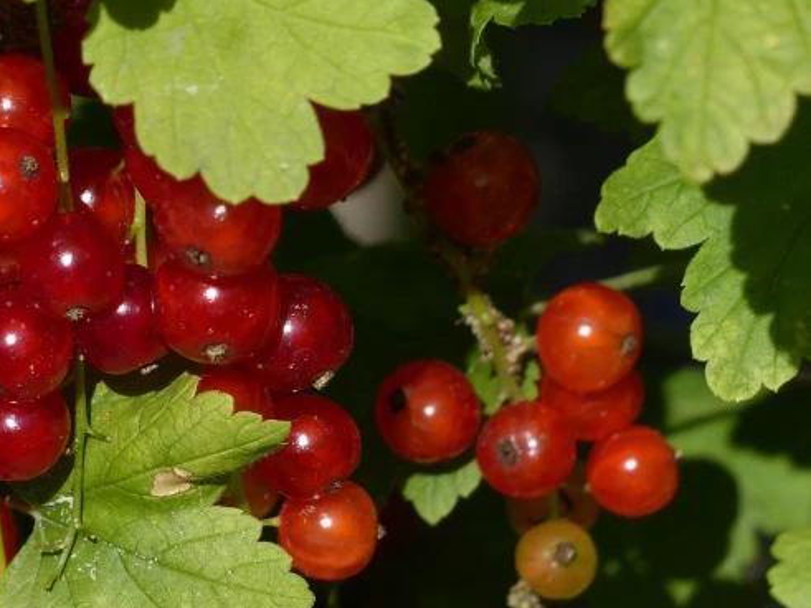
how wide the bunch of red berries at (567, 387) is?
Answer: approximately 2.4 centimeters
What length does the bunch of red berries at (567, 387) have?
Answer: approximately 4.1 centimeters
What is the distance between the bunch of red berries at (567, 387) and the red currant berry at (215, 313), measured point to point?
Answer: approximately 4.7 centimeters
Let me know the depth of the bunch of red berries at (567, 387).
Answer: approximately 18.8 centimeters
